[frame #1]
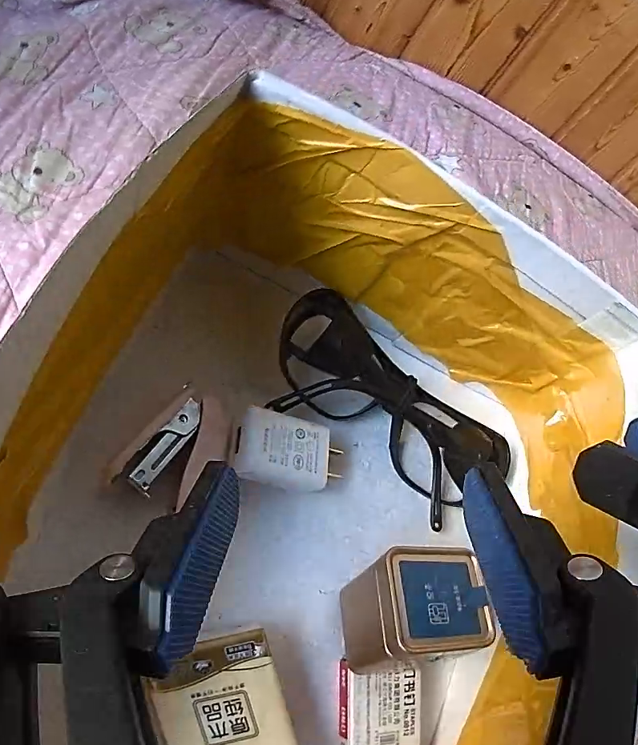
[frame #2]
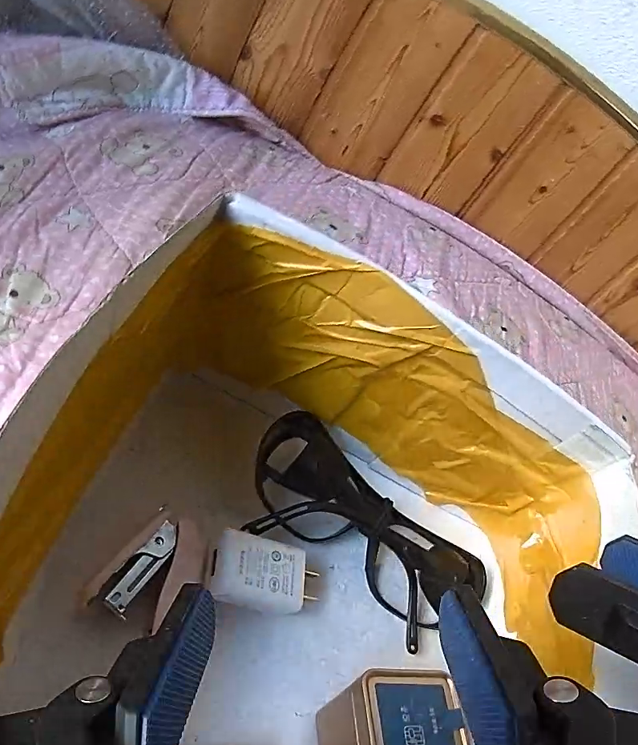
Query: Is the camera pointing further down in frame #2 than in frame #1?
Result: No.
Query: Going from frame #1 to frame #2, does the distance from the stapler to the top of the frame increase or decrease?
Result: Increase.
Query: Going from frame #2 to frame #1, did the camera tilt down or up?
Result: Down.
